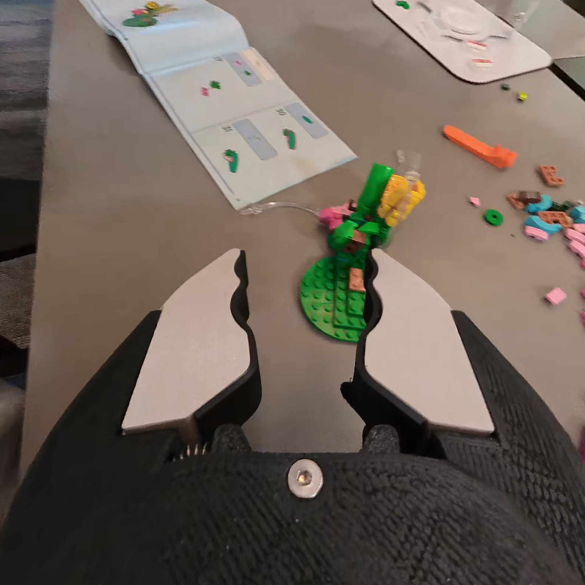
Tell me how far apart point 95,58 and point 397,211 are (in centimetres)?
34.8

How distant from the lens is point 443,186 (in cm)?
26.0

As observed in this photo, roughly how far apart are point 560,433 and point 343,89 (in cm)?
35.3

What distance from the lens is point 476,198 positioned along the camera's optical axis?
253mm

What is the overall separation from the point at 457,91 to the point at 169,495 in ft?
1.429

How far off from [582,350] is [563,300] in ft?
0.125

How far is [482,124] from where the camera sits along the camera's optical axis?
11.82 inches

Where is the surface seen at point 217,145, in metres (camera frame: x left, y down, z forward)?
(0.066, -0.133, 0.262)

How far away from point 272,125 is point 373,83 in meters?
0.141

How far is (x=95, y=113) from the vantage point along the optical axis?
269 mm

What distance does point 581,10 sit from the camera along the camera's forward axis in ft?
5.734

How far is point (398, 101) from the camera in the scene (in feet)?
1.006

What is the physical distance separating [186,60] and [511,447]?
15.68 inches

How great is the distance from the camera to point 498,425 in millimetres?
61

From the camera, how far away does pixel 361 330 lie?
0.199m

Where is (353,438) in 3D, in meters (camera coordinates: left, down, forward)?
(-0.036, 0.083, 0.178)

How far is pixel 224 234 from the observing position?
0.745ft

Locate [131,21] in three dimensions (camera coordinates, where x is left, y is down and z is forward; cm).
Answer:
(17.6, -30.0, 31.8)
